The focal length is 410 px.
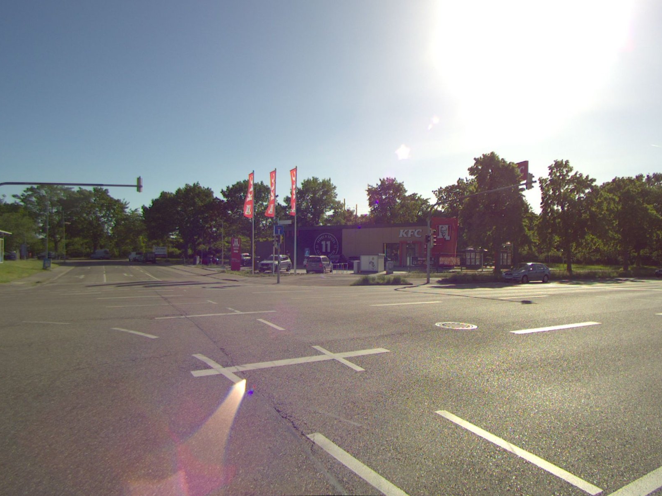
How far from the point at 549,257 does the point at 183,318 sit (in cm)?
8053

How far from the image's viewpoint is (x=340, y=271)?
115 feet

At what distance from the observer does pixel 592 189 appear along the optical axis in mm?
43677

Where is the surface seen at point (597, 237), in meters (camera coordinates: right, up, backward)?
(29.18, 1.17, -43.99)

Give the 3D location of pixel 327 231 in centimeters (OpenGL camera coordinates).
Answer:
(-43, 216, -5566)

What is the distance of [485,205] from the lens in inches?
1485

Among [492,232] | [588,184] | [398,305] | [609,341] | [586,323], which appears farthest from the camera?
[588,184]

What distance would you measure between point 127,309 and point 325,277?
1869cm

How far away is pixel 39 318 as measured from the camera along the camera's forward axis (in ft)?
29.5

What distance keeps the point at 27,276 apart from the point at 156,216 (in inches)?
1946

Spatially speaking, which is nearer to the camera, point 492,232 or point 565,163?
point 492,232

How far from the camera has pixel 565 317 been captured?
937 cm

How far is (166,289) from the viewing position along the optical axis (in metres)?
18.7

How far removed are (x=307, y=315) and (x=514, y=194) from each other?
3311cm

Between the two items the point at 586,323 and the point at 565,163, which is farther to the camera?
the point at 565,163

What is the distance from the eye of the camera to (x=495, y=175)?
37.3m

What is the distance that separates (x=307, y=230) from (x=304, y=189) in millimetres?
24883

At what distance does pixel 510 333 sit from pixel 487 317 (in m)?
1.85

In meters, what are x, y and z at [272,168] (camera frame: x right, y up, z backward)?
(-5.17, 6.71, -36.15)

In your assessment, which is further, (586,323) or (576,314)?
(576,314)

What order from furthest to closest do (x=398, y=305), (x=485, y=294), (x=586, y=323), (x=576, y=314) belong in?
(x=485, y=294) > (x=398, y=305) > (x=576, y=314) > (x=586, y=323)

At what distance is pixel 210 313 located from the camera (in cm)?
974

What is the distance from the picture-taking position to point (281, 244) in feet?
189
